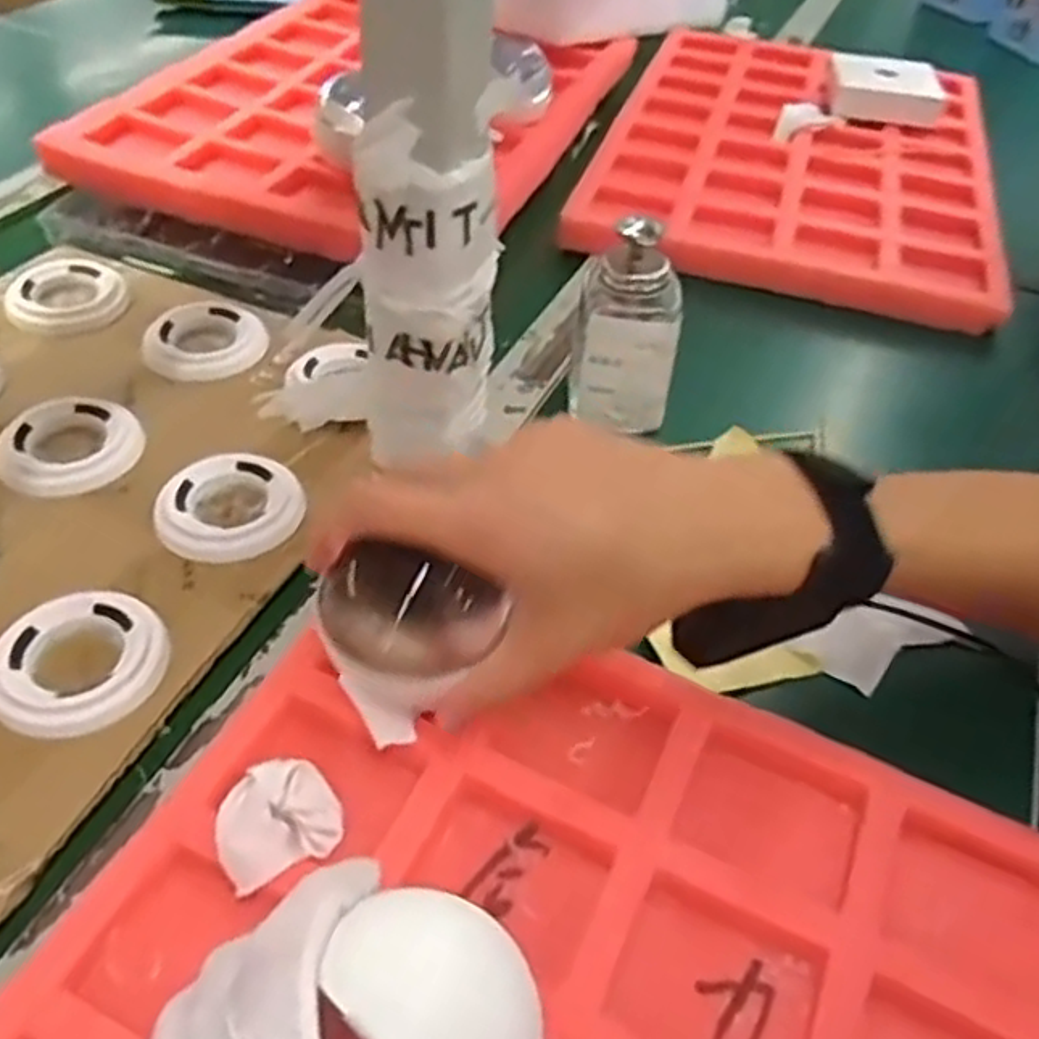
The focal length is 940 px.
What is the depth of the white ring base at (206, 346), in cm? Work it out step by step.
Edge pixels: (141, 343), (271, 343)
True size ≈ 8.0 cm
Size in the image = 271 - 141 = 130 px
Depth = focal length × true size / size in the image = 940 × 8.0 / 130 = 57.8 cm
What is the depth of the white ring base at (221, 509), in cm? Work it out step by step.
Edge pixels: (152, 508), (307, 508)
True size ≈ 7.9 cm
Size in the image = 307 - 152 = 155 px
Depth = focal length × true size / size in the image = 940 × 7.9 / 155 = 47.9 cm
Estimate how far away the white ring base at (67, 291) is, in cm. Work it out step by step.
Edge pixels: (3, 296), (130, 296)
True size ≈ 8.2 cm
Size in the image = 130 - 3 = 127 px
Depth = focal length × true size / size in the image = 940 × 8.2 / 127 = 60.7 cm
